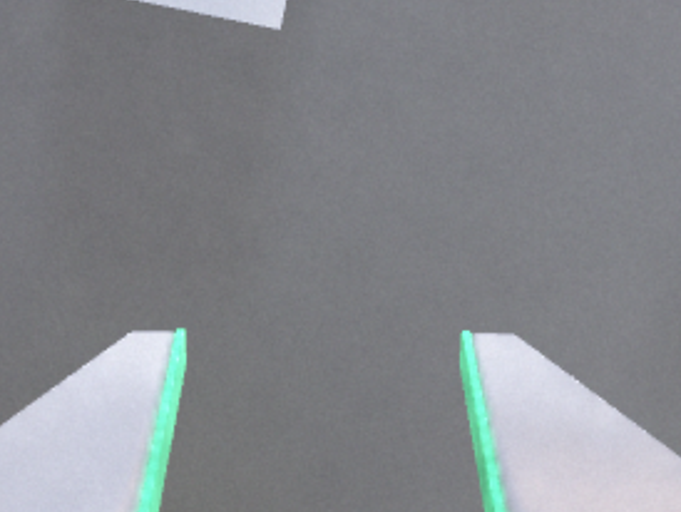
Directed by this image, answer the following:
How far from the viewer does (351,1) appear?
9.97 inches

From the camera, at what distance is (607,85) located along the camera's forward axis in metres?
0.265

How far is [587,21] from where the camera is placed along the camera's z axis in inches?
10.13

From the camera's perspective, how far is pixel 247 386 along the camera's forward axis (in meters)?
0.302

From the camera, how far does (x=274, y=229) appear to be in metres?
0.280
